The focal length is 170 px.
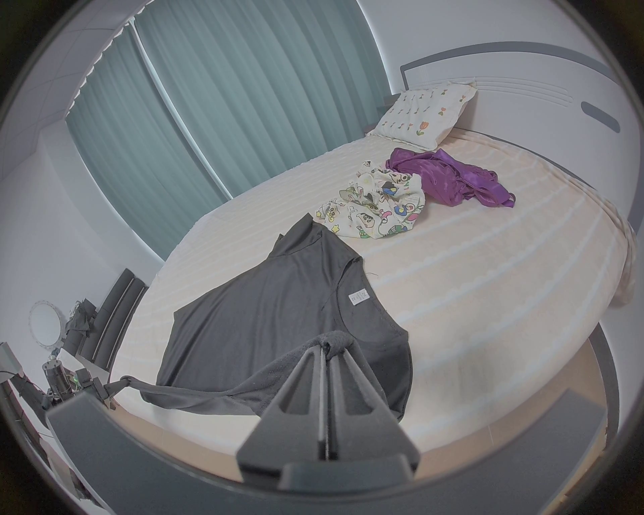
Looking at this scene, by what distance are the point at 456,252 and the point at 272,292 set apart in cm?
38.4

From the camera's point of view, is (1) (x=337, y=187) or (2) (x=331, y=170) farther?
(2) (x=331, y=170)

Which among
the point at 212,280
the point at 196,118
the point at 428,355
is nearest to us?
the point at 428,355

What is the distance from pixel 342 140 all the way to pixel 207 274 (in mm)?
1527

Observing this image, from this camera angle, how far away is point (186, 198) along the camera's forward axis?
1.509 meters

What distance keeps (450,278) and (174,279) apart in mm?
1035

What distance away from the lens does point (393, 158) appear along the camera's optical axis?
1.388 ft

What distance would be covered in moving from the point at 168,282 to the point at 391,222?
1.014 m

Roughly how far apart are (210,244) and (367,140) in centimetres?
115.6

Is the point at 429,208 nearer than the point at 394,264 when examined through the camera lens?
No

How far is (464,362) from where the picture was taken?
163 millimetres

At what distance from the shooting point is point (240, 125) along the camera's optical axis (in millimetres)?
1183

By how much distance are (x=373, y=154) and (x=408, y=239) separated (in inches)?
25.53

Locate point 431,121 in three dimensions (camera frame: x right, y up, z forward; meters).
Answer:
(0.491, 0.609, 0.571)

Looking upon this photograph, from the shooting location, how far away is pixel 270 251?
1.656 ft

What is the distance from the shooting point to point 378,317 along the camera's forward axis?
0.255 m

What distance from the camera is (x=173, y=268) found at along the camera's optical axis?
0.807m

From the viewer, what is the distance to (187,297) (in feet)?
1.723

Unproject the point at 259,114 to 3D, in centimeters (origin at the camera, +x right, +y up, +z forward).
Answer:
(-51.8, 119.7, 114.8)

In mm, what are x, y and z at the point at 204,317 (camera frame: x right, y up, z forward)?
(-317, -160, 403)

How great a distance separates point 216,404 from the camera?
0.199m

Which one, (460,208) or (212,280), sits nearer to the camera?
(460,208)

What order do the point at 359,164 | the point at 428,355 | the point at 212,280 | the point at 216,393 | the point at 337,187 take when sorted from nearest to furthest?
the point at 428,355
the point at 216,393
the point at 212,280
the point at 337,187
the point at 359,164
